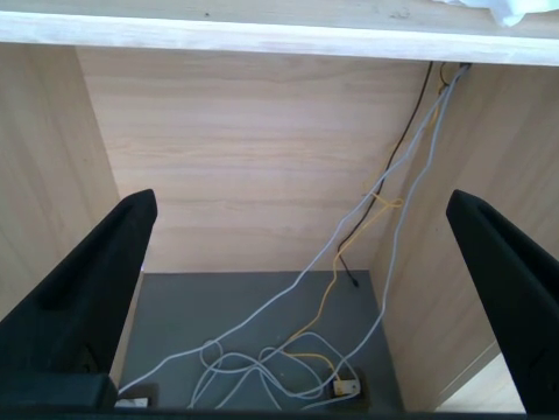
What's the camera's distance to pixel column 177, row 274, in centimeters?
120.1 cm
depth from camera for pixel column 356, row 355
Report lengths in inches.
42.4 in
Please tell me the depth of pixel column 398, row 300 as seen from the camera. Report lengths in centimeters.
103.7 cm
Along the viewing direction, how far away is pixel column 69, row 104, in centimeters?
70.2 cm
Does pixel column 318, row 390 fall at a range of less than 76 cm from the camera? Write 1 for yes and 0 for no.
0
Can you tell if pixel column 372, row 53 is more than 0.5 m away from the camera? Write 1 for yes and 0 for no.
0
